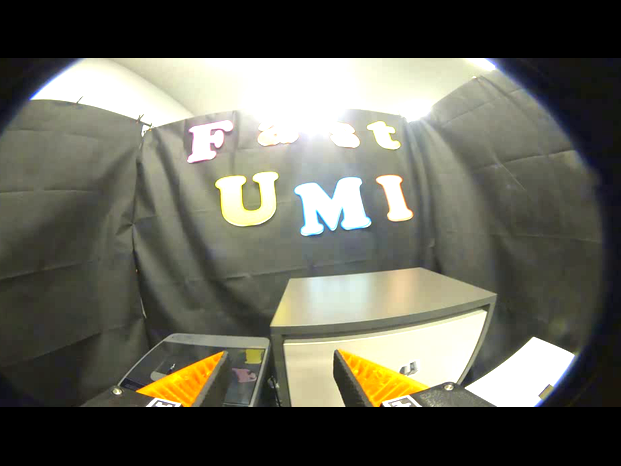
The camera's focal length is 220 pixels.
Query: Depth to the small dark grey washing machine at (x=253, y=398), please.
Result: 30.7 cm.
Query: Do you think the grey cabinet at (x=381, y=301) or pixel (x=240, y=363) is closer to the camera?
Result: The grey cabinet at (x=381, y=301).
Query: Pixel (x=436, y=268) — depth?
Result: 108.6 cm.
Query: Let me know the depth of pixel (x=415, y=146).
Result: 121.2 cm.
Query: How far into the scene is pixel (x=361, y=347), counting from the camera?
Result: 26.6 cm.
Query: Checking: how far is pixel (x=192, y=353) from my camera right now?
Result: 48.6 cm.
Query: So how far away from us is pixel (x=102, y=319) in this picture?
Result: 53.6 cm.
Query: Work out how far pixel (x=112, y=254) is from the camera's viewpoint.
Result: 68.0 cm.
